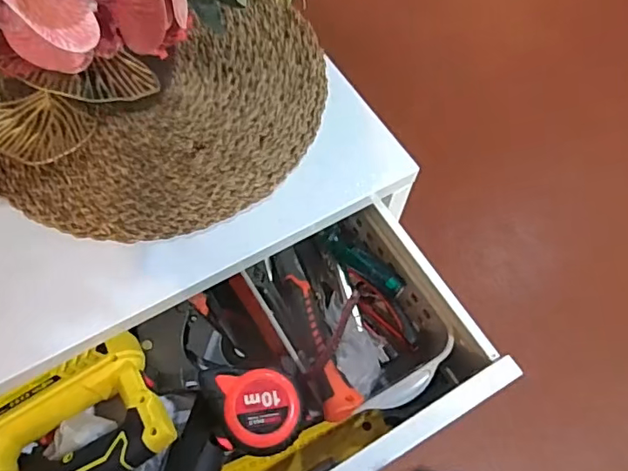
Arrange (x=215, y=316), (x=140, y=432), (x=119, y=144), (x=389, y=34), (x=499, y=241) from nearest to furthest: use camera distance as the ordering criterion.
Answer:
(x=140, y=432)
(x=119, y=144)
(x=215, y=316)
(x=499, y=241)
(x=389, y=34)

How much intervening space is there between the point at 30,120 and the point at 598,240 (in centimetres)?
205.2

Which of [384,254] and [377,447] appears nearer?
[377,447]

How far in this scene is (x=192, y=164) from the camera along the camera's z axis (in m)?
0.50

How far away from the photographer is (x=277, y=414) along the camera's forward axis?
46.4cm

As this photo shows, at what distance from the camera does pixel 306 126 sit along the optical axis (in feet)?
1.74

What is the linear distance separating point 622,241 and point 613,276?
21.6 centimetres

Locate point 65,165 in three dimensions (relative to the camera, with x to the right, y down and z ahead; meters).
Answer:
(-0.234, -0.065, 0.495)

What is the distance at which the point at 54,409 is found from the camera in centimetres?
47.0

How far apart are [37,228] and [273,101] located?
0.25 meters

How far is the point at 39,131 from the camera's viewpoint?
1.224ft

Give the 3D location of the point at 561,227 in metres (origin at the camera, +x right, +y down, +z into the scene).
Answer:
(0.918, -0.026, 2.068)

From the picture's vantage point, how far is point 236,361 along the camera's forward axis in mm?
534

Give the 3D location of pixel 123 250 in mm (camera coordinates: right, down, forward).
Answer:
(-168, 13, 462)

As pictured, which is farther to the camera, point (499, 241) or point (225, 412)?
point (499, 241)

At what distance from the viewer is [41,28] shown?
275mm

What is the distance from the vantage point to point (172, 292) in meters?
0.46

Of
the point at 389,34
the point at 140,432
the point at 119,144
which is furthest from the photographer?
the point at 389,34

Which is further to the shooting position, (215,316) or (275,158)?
(215,316)

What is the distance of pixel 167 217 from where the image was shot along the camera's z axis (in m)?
0.47

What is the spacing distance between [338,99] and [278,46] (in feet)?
0.31

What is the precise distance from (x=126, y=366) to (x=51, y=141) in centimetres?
20.9

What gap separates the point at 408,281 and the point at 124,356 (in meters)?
0.28
